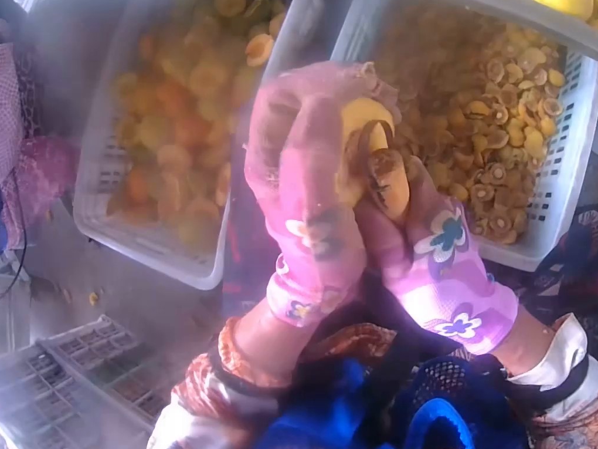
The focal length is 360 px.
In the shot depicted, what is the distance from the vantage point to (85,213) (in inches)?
24.94

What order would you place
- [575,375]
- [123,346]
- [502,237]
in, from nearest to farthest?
[575,375], [502,237], [123,346]

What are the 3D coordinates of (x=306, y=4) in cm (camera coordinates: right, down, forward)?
(-0.4, -33.3, 48.0)

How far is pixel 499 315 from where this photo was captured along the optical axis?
0.209 metres

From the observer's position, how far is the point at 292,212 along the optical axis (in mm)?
163

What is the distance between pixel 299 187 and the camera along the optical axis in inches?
6.17

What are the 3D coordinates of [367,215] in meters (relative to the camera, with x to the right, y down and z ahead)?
(0.040, -0.005, 0.207)

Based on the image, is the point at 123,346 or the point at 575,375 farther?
the point at 123,346

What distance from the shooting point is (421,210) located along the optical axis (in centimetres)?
19.6

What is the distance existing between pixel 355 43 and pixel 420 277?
0.377 m

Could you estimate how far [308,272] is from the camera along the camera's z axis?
0.192m

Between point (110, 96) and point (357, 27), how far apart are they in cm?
49.0

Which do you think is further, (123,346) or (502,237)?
(123,346)

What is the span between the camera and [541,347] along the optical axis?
0.208 meters

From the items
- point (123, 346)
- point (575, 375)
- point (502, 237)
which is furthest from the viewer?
point (123, 346)

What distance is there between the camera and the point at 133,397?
66.8cm

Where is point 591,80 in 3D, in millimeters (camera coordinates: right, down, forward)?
(378, -190, 330)

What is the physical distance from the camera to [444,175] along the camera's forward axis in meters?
0.502

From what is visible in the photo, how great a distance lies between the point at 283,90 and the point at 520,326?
0.218m

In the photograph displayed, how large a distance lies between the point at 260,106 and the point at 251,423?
0.249 meters

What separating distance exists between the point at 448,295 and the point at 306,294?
0.279 ft

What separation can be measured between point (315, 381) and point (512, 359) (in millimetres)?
191
